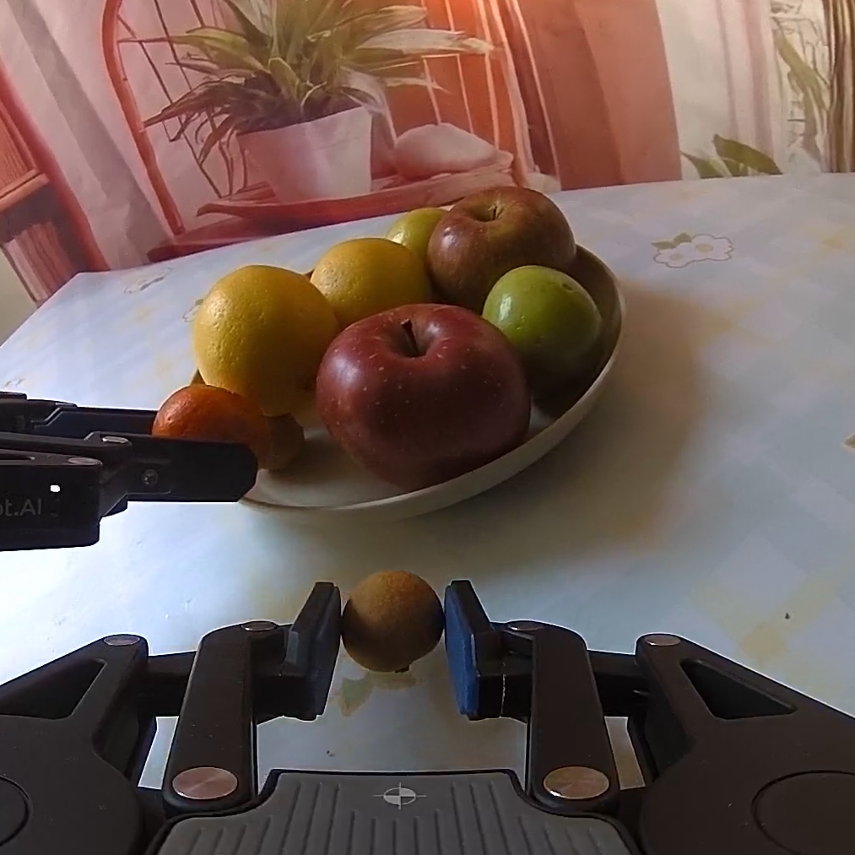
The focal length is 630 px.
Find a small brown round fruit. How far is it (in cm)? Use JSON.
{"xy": [390, 617], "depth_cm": 12.9}
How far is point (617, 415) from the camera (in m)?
0.225
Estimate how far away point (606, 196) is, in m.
0.370
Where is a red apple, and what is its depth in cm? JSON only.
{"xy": [423, 392], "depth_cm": 18.0}
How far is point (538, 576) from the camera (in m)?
0.187
